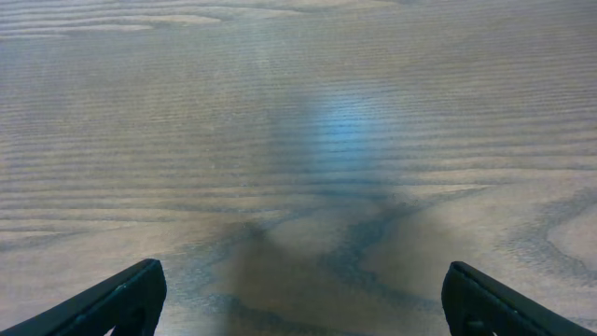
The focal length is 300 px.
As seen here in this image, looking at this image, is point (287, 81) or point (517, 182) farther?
point (287, 81)

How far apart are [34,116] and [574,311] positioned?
371 millimetres

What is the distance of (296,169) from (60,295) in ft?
0.51

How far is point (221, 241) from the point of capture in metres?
0.18

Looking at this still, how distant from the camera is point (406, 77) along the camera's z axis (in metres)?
0.23

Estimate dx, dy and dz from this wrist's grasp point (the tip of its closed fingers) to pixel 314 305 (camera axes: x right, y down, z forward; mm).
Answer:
(8, 40, 67)

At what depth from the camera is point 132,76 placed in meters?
0.24

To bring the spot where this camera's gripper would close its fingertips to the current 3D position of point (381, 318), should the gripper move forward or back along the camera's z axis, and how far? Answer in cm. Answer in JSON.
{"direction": "forward", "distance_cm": 6.3}

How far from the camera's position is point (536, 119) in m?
0.21

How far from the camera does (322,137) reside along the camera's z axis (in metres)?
0.21

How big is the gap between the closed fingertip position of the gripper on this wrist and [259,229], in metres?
0.09

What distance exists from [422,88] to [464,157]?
0.202 feet

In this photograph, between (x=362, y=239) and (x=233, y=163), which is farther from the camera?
(x=233, y=163)

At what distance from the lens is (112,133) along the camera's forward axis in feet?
0.72

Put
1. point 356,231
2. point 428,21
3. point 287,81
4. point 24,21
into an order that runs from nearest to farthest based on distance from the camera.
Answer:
point 356,231, point 287,81, point 428,21, point 24,21

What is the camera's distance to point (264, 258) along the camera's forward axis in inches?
6.89

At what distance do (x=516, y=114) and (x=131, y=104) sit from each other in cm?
28.3

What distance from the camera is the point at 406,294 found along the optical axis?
0.16 m

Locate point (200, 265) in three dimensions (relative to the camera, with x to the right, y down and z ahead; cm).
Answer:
(-5.9, 5.6, 17.5)

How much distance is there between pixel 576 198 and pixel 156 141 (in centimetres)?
27.5

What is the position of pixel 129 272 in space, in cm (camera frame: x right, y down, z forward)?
(-4.7, 2.8, 8.1)

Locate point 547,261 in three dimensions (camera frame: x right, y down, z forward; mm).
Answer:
(137, 52, 167)

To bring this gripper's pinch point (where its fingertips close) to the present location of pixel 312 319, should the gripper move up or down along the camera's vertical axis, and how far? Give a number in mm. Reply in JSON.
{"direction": "down", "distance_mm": 46}

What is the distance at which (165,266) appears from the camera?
175 millimetres

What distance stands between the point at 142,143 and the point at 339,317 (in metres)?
0.17

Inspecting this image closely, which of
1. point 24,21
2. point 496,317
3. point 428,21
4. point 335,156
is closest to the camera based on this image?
point 496,317

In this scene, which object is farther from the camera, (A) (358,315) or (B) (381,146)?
(B) (381,146)
